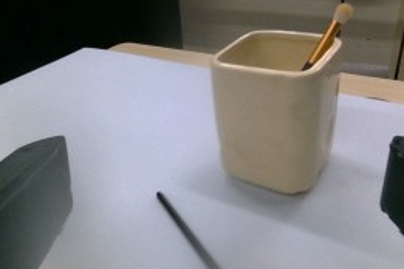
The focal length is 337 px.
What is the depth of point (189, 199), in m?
0.285
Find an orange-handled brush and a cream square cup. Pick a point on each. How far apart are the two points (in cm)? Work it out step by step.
Orange-handled brush: pixel (329, 35), depth ≈ 25.4 cm
Cream square cup: pixel (274, 113), depth ≈ 22.9 cm
Offset across the image ≈ 7.7 cm
Depth offset = 25.4 - 22.9 = 2.5 cm
Distance = √(offset across the image² + depth offset²) = √(7.7² + 2.5²) = 8.1 cm
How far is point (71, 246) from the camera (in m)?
0.258
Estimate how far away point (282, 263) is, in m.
0.224
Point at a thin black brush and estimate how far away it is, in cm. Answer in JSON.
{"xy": [202, 250], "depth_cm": 23.7}
